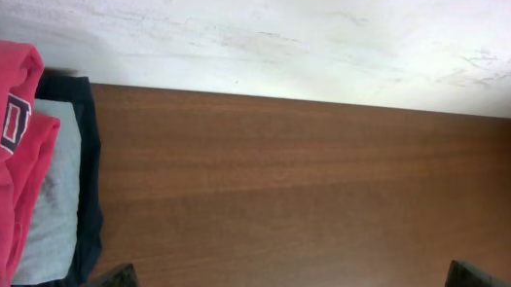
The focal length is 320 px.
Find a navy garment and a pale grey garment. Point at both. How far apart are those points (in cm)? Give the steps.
Navy garment: at (61, 88), depth ≈ 33.7 cm
Pale grey garment: at (51, 243), depth ≈ 27.7 cm
Difference across the image ≈ 15.7 cm
Depth difference = 33.7 - 27.7 = 6.0 cm
Total distance = sqrt(difference across the image^2 + depth difference^2) = sqrt(15.7^2 + 6.0^2) = 16.8 cm
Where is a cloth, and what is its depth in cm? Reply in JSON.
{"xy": [19, 131], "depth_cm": 22.7}
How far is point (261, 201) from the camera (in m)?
0.459
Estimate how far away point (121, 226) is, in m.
0.363
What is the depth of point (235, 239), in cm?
42.5
